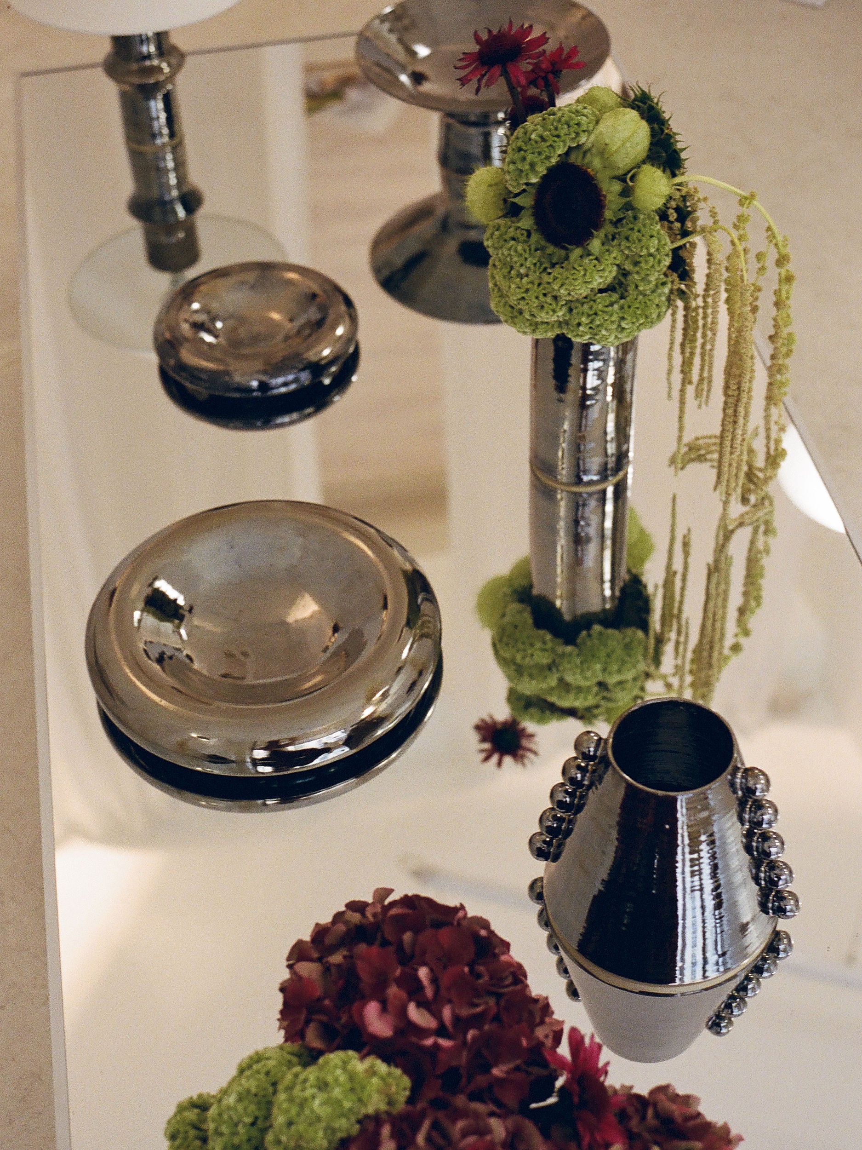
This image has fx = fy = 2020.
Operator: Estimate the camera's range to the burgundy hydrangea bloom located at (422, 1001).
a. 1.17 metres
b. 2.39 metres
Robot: a
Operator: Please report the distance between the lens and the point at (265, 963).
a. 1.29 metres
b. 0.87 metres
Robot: a
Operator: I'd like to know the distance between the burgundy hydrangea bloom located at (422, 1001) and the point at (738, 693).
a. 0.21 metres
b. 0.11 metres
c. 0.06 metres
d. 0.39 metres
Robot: d
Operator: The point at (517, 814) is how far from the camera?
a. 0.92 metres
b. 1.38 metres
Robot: b
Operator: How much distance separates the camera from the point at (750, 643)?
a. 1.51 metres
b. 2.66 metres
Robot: a
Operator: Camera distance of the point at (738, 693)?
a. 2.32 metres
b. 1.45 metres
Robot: b
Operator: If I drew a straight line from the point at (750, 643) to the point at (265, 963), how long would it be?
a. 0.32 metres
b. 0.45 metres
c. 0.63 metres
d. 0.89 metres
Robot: b
